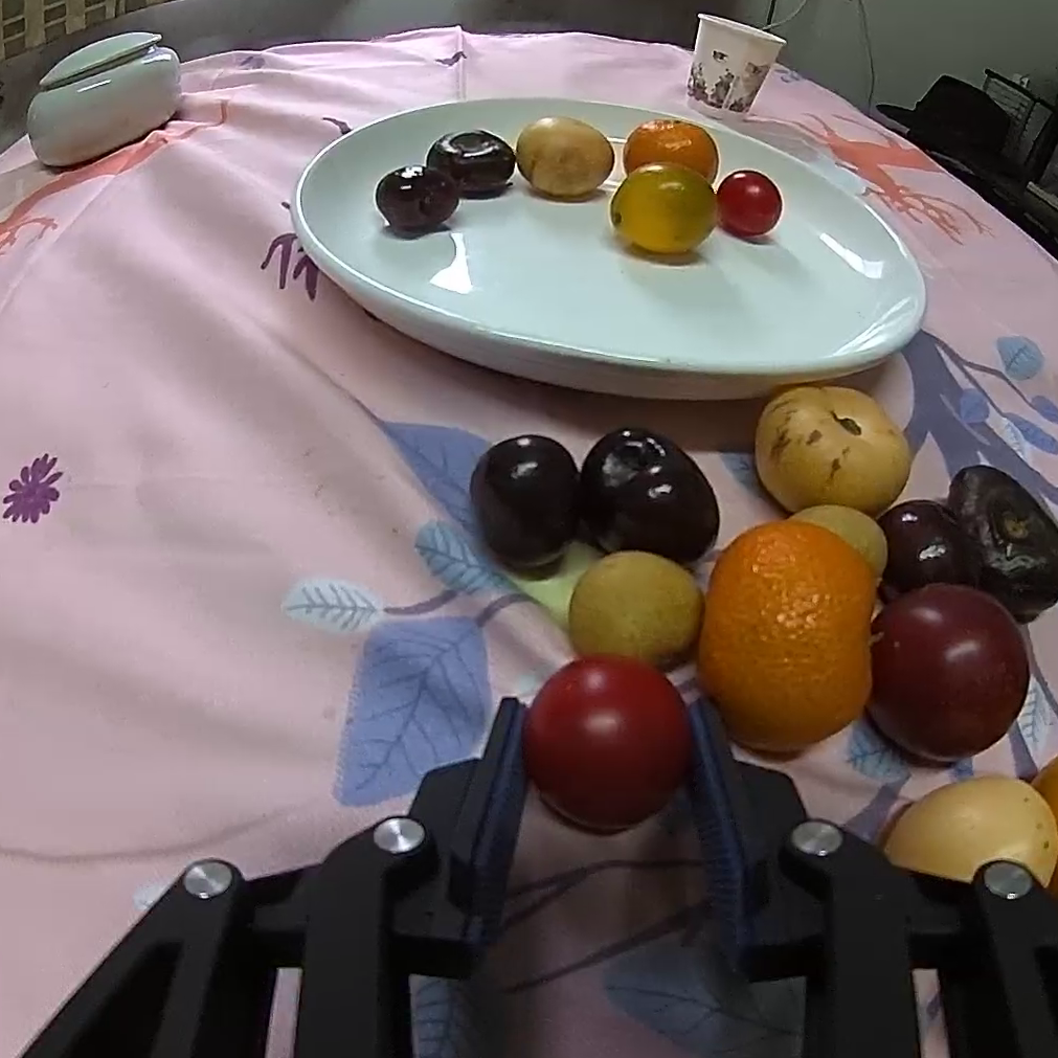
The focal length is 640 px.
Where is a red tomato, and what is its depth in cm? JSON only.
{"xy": [607, 740], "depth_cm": 10.2}
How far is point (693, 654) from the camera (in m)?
0.131
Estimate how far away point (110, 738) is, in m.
0.106
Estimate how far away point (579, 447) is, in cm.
17.7
